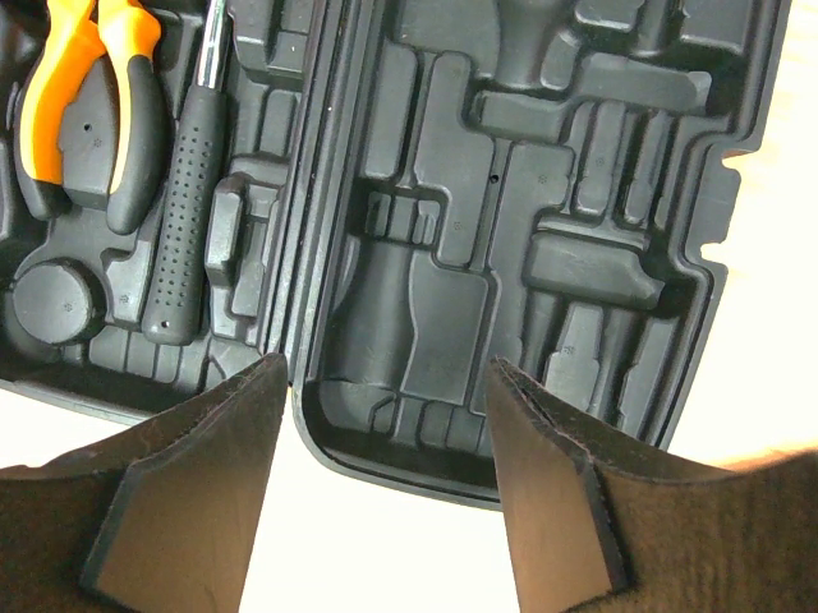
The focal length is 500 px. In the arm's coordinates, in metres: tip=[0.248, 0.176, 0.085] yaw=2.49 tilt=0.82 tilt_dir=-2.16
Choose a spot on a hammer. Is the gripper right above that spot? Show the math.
Hammer: pixel (179, 216)
Spot straight below the gripper: (398, 344)
Offset right in the image ≈ -0.087 m
Offset up in the image ≈ 0.052 m
Image right, in the arm's axes = (cos(yaw), sin(yaw)) = (cos(2.49), sin(2.49)) = (-0.795, 0.606)
Image up, in the arm's axes = (-sin(yaw), cos(yaw)) = (-0.606, -0.795)
Move = offset right · image right + offset up · image up = -0.087 · (-0.795, 0.606) + 0.052 · (-0.606, -0.795) = (0.038, -0.094) m
New position = tip + move = (0.248, 0.176) + (0.038, -0.094) = (0.286, 0.082) m
Length of the move = √(0.038² + (-0.094)²) = 0.101 m
Lined up (within 0.02 m)? 0.101 ≥ 0.02, so no
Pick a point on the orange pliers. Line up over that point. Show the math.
Orange pliers: pixel (73, 87)
Spot straight below the gripper: (398, 344)
Offset right in the image ≈ -0.134 m
Offset up in the image ≈ 0.104 m
Image right, in the arm's axes = (cos(yaw), sin(yaw)) = (cos(2.49), sin(2.49)) = (-0.795, 0.606)
Image up, in the arm's axes = (-sin(yaw), cos(yaw)) = (-0.606, -0.795)
Move = offset right · image right + offset up · image up = -0.134 · (-0.795, 0.606) + 0.104 · (-0.606, -0.795) = (0.044, -0.164) m
New position = tip + move = (0.248, 0.176) + (0.044, -0.164) = (0.292, 0.012) m
Length of the move = √(0.044² + (-0.164)²) = 0.170 m
Lined up before moving (within 0.02 m)? 0.170 ≥ 0.02, so no
